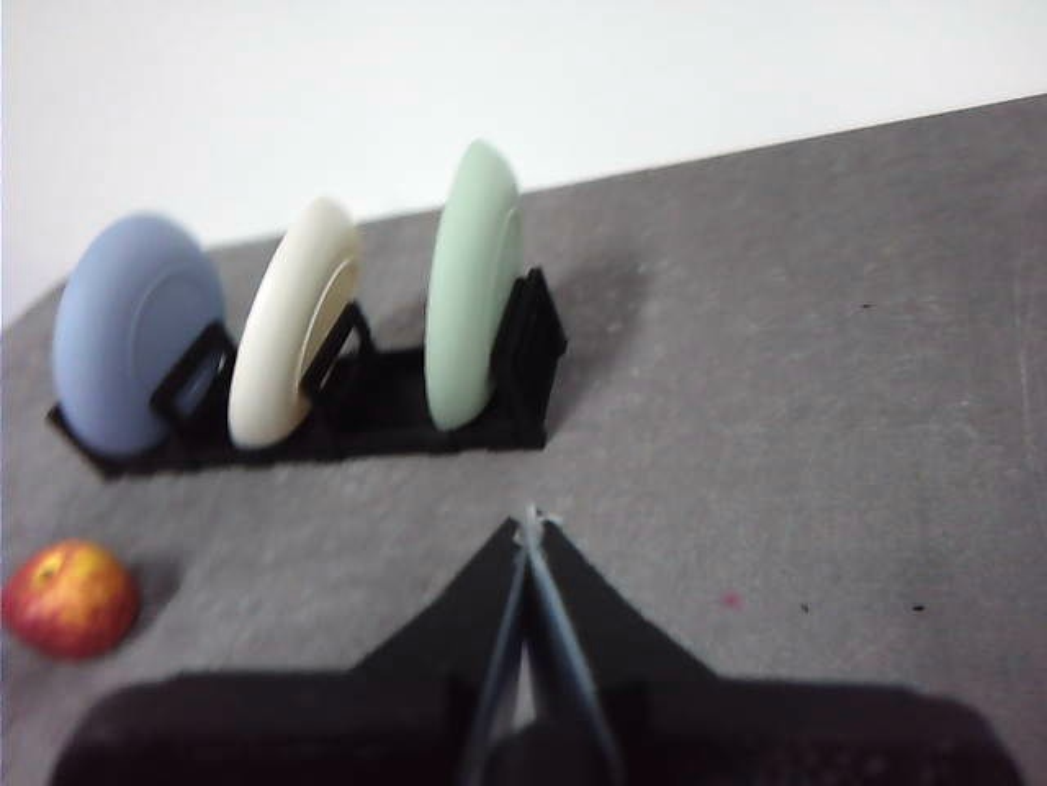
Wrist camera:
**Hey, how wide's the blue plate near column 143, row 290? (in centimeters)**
10.0

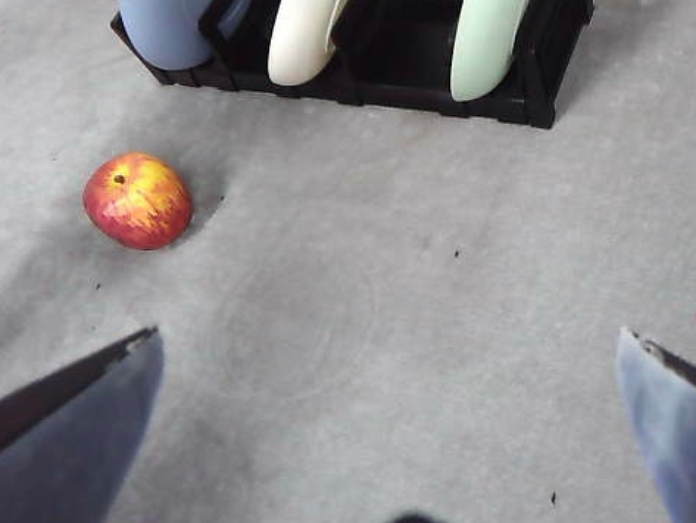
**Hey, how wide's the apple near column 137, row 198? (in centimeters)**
7.8

